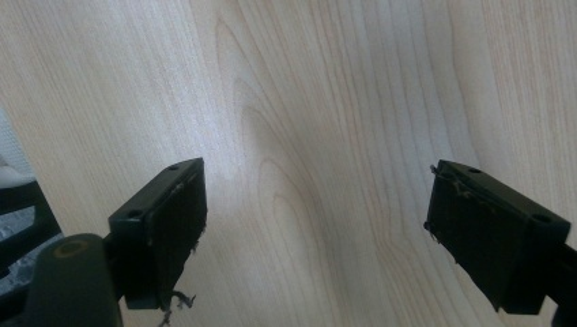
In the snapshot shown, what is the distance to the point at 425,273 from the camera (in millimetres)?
177

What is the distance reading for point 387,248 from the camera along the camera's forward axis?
174 mm

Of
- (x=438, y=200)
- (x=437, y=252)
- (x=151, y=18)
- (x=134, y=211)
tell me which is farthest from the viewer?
(x=437, y=252)

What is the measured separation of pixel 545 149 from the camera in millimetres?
165

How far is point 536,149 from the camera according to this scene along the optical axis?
6.48 inches

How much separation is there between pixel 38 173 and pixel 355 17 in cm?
19.3

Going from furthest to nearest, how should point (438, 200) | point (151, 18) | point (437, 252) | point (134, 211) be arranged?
point (437, 252) > point (151, 18) > point (438, 200) > point (134, 211)

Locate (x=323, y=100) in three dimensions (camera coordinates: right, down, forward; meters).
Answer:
(0.019, -0.034, 0.159)

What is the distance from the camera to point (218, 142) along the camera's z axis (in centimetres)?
16.3

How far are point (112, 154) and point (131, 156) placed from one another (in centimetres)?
1.1

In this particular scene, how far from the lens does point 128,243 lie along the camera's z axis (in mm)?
64

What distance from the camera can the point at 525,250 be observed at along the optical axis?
0.210 feet

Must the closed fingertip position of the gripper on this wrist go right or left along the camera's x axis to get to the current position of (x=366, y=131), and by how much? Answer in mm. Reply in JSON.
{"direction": "right", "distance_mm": 34}

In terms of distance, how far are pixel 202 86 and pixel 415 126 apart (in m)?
0.118

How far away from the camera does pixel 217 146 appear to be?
163 millimetres

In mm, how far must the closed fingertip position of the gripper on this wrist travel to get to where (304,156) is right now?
53

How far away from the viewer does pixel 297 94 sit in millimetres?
158

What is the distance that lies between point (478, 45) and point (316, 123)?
0.308 ft

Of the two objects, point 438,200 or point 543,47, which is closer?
point 438,200

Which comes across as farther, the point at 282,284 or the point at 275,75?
the point at 282,284

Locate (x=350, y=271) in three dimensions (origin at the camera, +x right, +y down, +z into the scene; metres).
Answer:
(0.037, 0.065, 0.177)

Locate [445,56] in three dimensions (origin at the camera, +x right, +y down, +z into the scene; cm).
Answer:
(8.3, -5.6, 15.5)

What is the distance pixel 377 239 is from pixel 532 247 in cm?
11.3

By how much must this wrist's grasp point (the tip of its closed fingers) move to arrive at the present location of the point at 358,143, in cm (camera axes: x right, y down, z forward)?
(3.0, -1.7, 5.1)

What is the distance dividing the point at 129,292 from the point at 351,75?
136 mm

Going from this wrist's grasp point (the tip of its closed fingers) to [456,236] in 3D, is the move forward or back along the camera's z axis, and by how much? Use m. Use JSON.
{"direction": "back", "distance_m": 0.026}

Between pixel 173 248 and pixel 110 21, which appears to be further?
pixel 110 21
